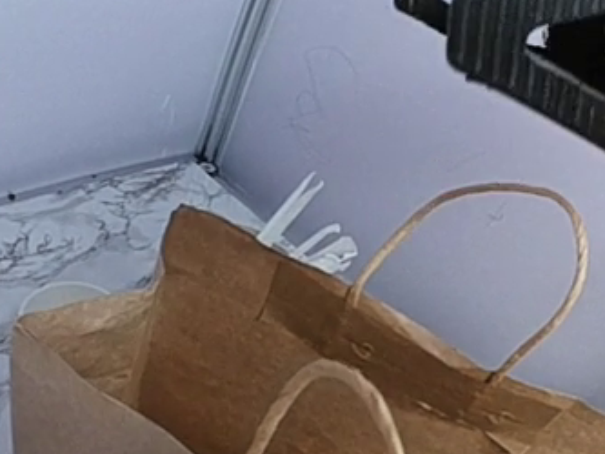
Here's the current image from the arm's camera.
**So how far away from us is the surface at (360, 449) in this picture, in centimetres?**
The depth is 32.0 centimetres.

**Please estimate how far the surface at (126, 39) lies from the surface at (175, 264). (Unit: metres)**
Somewhere around 0.545 metres.

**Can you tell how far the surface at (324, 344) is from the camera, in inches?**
About 11.8 inches from the camera.

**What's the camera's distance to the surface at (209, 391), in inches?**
Somewhere near 13.2 inches.

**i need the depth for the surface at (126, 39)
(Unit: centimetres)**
Roughly 74.4 centimetres from the viewpoint.

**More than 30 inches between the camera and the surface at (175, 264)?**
no

